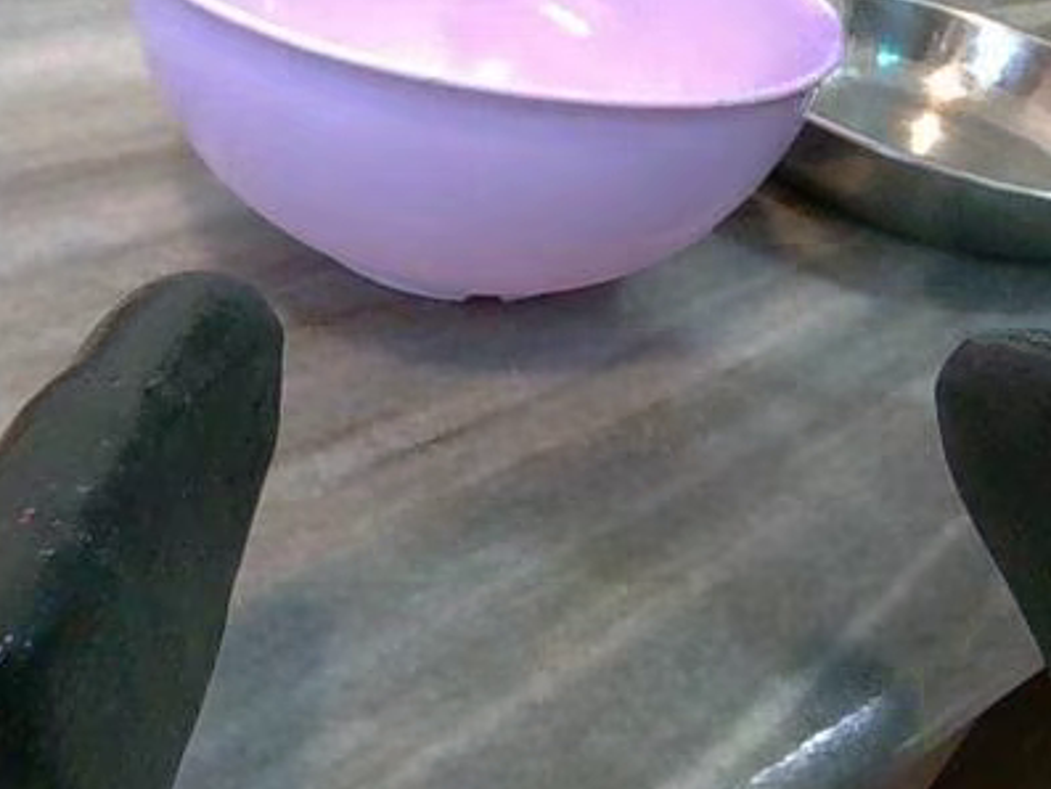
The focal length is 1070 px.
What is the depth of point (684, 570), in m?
0.167
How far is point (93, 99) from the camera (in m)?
0.260
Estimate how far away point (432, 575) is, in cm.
15.7
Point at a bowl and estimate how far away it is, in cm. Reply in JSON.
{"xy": [599, 133], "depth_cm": 16.4}
